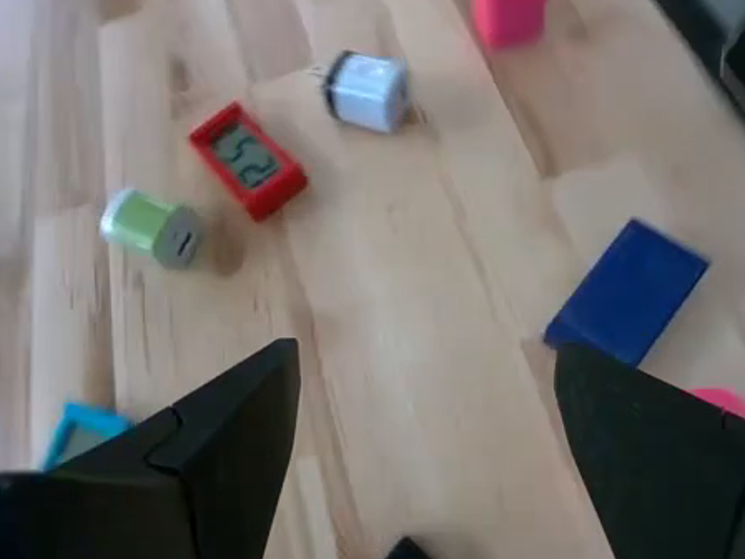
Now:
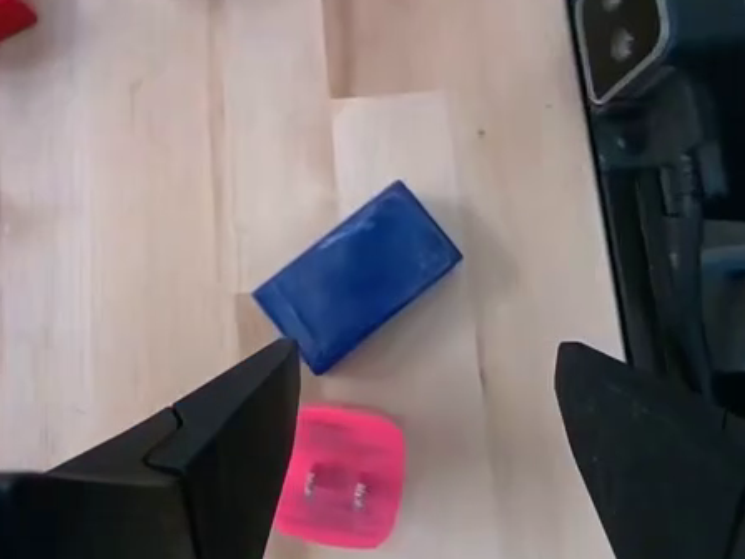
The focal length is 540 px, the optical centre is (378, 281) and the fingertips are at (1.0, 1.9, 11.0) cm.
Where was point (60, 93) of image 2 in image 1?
[336, 227]
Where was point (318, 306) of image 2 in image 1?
[605, 328]
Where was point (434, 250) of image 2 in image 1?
[683, 263]
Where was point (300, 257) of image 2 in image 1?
[573, 293]
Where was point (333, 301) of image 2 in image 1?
[616, 321]
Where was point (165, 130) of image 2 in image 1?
[423, 233]
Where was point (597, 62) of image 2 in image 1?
out of view
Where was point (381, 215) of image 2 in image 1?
[628, 247]
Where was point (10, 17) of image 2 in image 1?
[293, 185]
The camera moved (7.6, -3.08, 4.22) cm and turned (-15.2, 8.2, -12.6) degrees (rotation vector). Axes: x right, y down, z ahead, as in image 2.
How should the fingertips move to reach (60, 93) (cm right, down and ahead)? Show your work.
Same point in image 1: (336, 227)
Lens distortion: small
Without the rotation = (336, 227) rotated by (15.2, -8.2, 12.6) degrees = (282, 55)
Shift in x = 282 − 60 = 222 px
Pixels from centre = 282 − 378 = -96 px
Depth = (focal length × move right − pixels from centre × move ahead) ÷ shift = (540 × 7.6 − (-96) × 4.22) ÷ 222 = (4104 − (-405.12)) ÷ 222 = 4509.12 ÷ 222 = 20.3 cm
Right of the camera = (x − centre x) × depth ÷ focal length = (60 − 378) × 20.3 ÷ 540 = -12.0 cm
Down from the camera = (y − centre y) × depth ÷ focal length = (93 − 281) × 20.3 ÷ 540 = -7.1 cm
Offset = (right, down, depth) − fingertips = (-12.0, -7.1, 20.3) − (1.0, 1.9, 11.0) = (-13.0, -9.0, 9.3) cm
Between the fingers? no
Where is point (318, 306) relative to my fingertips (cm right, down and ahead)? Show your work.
Same point in image 1: (605, 328)
Lens distortion: small
Without the rotation = (605, 328) rotated by (15.2, -8.2, 12.6) degrees = (520, 224)
Shift in x = 520 − 318 = 202 px
Pixels from centre = 520 − 378 = 142 px
Depth = (focal length × move right − pixels from centre × move ahead) ÷ shift = (540 × 7.6 − 142 × 4.22) ÷ 202 = (4104 − 599.24) ÷ 202 = 3504.76 ÷ 202 = 17.4 cm
Right of the camera = (x − centre x) × depth ÷ focal length = (318 − 378) × 17.4 ÷ 540 = -1.9 cm
Down from the camera = (y − centre y) × depth ÷ focal length = (306 − 281) × 17.4 ÷ 540 = 0.8 cm
Offset = (right, down, depth) − fingertips = (-1.9, 0.8, 17.4) − (1.0, 1.9, 11.0) = (-2.9, -1.1, 6.4) cm
Between the fingers? no
